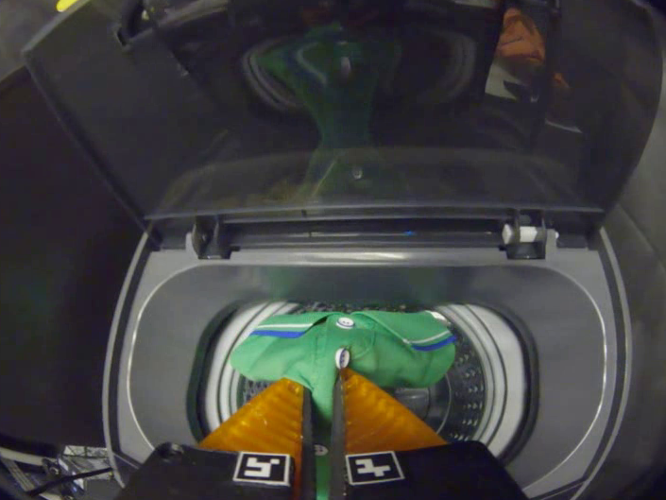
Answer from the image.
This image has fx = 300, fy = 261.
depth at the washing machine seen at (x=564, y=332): 0.16 metres.
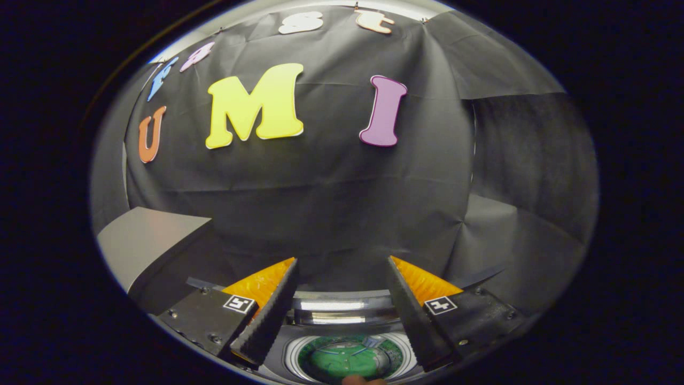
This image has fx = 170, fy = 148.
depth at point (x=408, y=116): 0.51 metres.
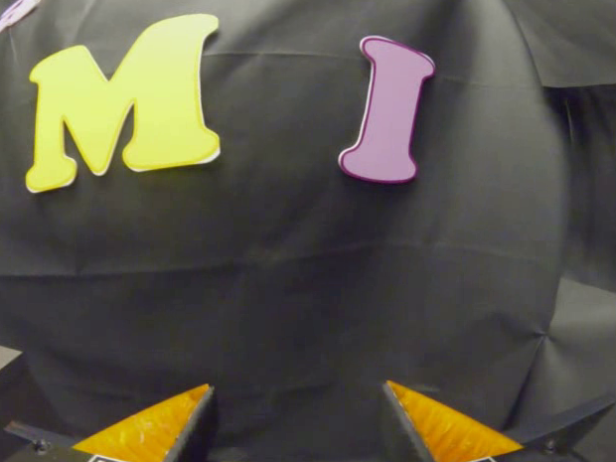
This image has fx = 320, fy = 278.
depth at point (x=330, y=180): 0.49 metres.
